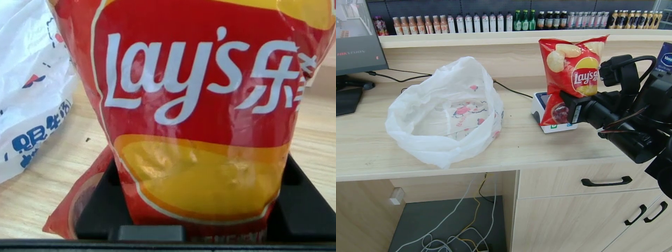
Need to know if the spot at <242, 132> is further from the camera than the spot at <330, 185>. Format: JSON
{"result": false}
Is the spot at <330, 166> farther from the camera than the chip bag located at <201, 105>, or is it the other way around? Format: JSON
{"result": "spot at <330, 166>"}
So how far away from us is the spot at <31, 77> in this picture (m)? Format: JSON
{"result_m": 0.239}
